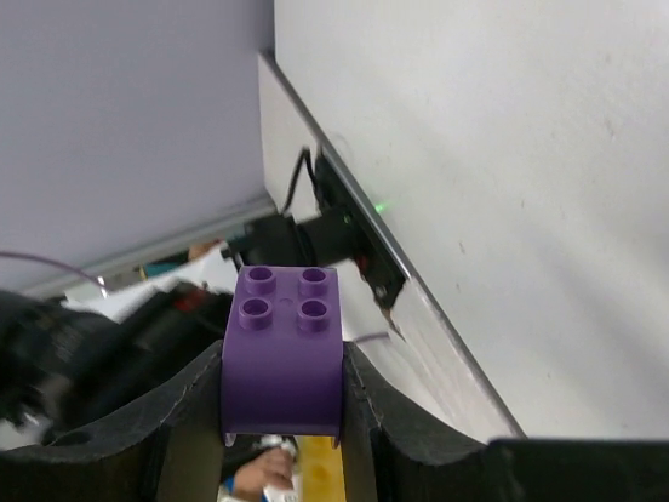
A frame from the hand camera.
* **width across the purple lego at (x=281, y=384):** 3.1 cm
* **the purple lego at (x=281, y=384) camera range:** 12.0 cm
